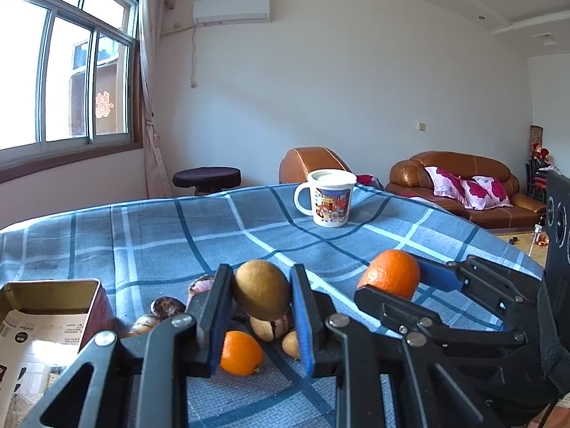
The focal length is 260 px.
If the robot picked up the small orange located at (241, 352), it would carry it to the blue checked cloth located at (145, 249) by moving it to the left in the frame.
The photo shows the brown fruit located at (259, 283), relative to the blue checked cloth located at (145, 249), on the right.
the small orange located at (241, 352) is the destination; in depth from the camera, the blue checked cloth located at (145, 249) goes closer
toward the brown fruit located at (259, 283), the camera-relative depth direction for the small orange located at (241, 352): closer
